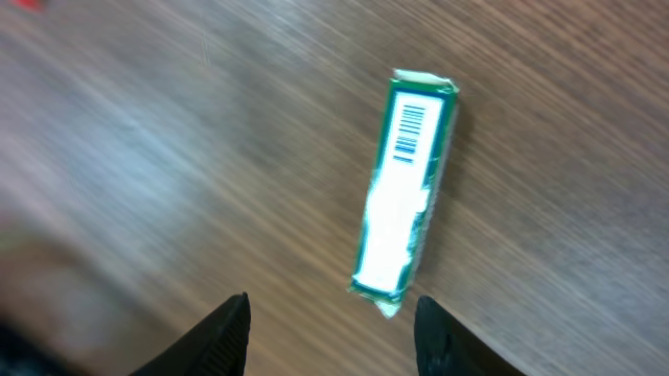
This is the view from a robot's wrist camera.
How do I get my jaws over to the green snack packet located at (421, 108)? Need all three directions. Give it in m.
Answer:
0.033 m right, 0.046 m up and 0.055 m forward in the gripper frame.
